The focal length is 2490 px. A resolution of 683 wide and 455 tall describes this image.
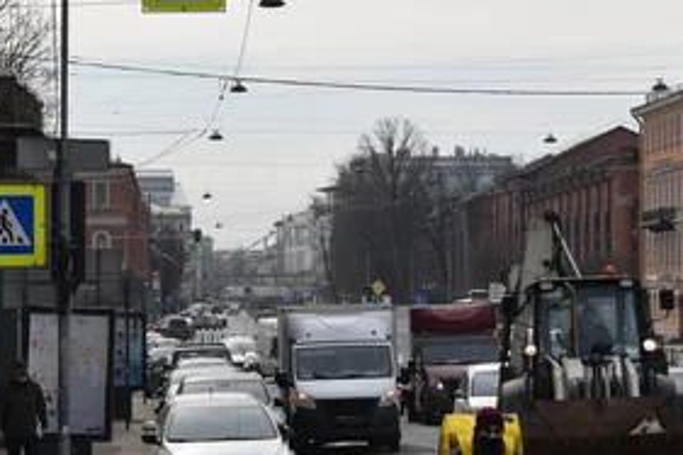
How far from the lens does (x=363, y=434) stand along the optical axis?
43062 mm

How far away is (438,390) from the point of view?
57122mm

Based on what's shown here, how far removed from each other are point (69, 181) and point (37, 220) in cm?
52

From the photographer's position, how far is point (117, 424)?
2202 inches

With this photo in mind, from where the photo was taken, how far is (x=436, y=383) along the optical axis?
5731 cm

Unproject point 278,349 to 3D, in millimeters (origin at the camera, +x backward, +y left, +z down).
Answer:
(-55803, 1417, 2726)

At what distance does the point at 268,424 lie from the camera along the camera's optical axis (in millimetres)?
28968

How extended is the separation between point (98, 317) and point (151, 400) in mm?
40889

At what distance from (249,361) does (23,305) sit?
43.6 metres

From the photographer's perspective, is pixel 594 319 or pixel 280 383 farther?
pixel 280 383

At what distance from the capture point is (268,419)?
29.1 metres

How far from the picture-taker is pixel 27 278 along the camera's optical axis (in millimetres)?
34319

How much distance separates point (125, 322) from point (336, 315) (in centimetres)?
435

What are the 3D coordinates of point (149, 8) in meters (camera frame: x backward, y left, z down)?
(-25.77, 1.99, -2.27)

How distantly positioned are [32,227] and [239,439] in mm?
4237

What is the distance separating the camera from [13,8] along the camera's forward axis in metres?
70.1

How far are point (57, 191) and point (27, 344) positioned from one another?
23.7 ft

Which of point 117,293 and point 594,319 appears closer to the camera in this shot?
point 594,319

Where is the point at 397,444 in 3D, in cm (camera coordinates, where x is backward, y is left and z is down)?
(-4402, -99, 382)

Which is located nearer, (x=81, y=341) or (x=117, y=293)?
(x=81, y=341)

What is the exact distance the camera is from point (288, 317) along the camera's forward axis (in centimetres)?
5094
